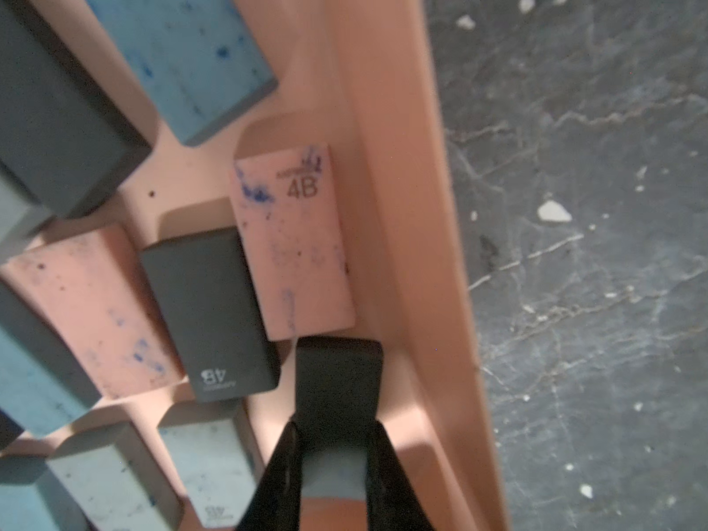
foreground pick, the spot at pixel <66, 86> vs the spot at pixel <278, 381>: spot at pixel <66, 86>
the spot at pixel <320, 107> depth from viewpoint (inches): 2.9
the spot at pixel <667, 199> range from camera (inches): 3.4
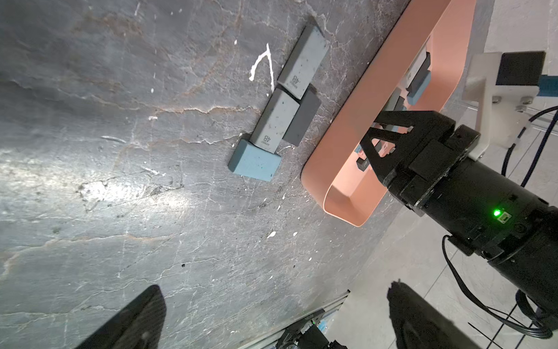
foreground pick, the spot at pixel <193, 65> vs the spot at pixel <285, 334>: spot at pixel <193, 65>
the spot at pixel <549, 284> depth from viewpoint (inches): 6.0
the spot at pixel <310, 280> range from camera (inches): 18.1
